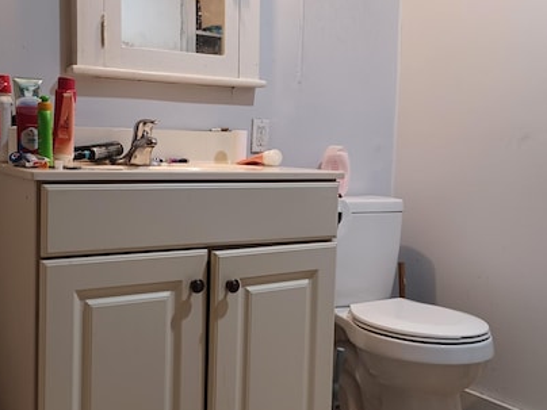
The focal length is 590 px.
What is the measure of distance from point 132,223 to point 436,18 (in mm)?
1409

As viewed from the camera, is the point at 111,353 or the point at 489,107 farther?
the point at 489,107

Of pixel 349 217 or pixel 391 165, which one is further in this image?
pixel 391 165

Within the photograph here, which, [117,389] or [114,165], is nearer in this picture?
[117,389]

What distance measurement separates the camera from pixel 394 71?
2.18m

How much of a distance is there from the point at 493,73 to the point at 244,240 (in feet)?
3.52

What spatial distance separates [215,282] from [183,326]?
0.38 feet

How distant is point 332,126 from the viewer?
203cm

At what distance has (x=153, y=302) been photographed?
119 cm

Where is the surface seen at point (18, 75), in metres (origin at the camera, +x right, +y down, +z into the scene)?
(-0.65, -0.33, 1.45)

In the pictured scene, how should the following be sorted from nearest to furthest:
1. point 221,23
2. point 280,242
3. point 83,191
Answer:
point 83,191 < point 280,242 < point 221,23

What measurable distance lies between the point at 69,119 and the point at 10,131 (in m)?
0.14

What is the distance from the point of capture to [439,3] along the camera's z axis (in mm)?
2050

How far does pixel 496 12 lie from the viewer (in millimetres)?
1881

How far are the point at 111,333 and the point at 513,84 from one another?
55.0 inches

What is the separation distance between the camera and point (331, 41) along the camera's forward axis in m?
2.00

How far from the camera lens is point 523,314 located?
6.02 ft

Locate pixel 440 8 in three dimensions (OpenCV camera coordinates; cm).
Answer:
(57, -67, 204)

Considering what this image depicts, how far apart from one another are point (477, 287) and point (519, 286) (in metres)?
0.15

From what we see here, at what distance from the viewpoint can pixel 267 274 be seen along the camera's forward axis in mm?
1341

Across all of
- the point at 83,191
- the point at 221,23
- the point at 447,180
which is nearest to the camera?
the point at 83,191

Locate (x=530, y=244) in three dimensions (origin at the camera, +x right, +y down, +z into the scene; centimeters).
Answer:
(76, 12, 181)

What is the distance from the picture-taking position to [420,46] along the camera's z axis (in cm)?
211
